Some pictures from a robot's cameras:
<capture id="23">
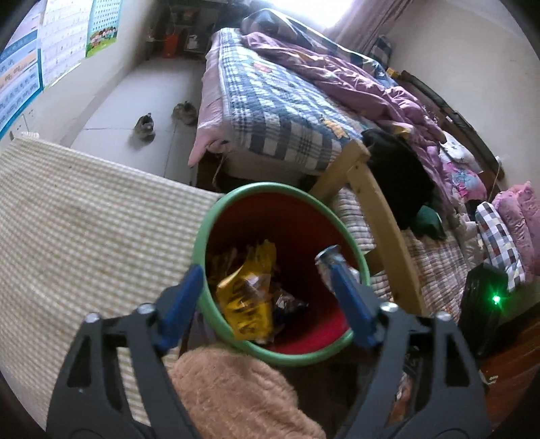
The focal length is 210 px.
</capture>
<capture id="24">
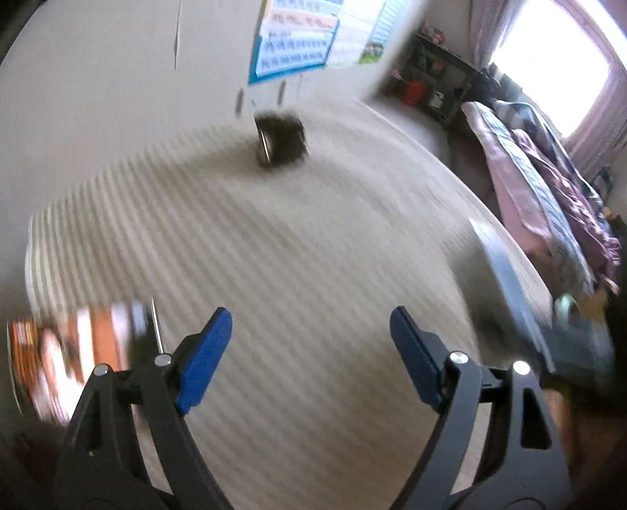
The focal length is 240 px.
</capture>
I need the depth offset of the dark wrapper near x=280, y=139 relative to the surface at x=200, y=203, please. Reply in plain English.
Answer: It's 32 mm farther away.
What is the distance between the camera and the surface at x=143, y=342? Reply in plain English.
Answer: Its depth is about 112 mm.
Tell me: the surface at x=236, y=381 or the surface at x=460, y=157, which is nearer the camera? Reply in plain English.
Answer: The surface at x=236, y=381 is closer to the camera.
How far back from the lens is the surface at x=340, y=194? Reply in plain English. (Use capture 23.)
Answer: Roughly 454 mm.
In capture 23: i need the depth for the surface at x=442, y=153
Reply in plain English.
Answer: Approximately 1079 mm.
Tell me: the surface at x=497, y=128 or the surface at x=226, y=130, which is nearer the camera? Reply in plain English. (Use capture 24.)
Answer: I'd say the surface at x=226, y=130.
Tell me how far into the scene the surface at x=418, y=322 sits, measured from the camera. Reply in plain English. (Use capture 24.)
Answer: Around 182 mm.
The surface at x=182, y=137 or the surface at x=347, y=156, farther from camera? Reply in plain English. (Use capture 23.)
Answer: It's the surface at x=182, y=137.
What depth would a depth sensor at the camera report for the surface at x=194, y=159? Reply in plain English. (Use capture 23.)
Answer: Estimated at 399 mm.
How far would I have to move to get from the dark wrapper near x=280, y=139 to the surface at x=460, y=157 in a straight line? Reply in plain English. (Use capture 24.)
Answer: Somewhere around 1619 mm.
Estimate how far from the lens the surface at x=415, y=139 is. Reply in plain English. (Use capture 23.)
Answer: Looks like 810 mm.
